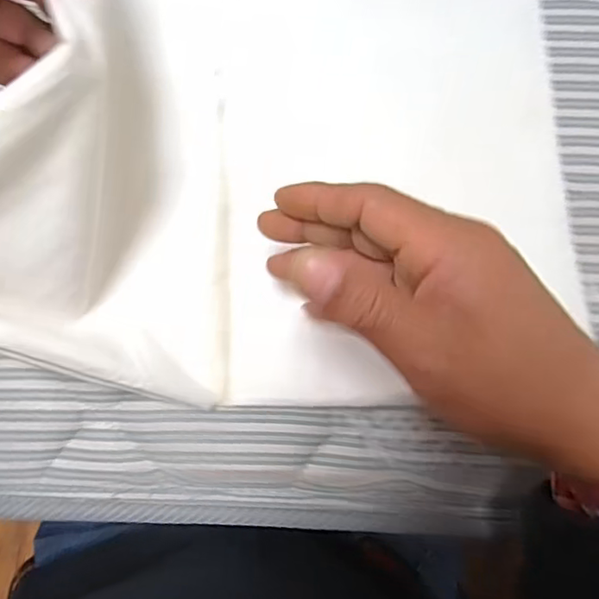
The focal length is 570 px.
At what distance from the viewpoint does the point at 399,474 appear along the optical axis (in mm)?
336

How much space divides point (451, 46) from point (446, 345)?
0.23m

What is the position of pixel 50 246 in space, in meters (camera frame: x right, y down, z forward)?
(-0.118, -0.025, 0.252)

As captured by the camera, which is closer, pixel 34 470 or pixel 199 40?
pixel 34 470

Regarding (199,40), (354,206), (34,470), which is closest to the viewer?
(354,206)

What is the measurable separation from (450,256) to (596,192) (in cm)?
21.4

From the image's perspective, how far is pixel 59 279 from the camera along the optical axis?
26.7 centimetres

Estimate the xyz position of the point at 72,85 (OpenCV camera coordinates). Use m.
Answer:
(-0.089, -0.083, 0.209)

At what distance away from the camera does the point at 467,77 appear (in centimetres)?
36.6

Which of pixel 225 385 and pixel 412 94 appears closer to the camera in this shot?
pixel 225 385

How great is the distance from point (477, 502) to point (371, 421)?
0.241 feet

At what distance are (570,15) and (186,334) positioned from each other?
30.8 cm

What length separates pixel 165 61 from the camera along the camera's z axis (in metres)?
0.34

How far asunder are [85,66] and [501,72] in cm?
26.1

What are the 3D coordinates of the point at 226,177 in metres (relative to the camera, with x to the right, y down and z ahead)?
(-0.046, -0.073, 0.337)

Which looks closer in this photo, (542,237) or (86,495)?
(86,495)

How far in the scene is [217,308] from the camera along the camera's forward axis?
1.065ft

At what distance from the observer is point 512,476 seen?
334 mm

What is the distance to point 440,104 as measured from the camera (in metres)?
0.36

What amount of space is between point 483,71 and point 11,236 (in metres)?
0.29

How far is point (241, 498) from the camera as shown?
1.078 feet

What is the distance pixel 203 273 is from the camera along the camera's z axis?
327mm

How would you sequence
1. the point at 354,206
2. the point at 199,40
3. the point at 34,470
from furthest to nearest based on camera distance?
the point at 199,40, the point at 34,470, the point at 354,206
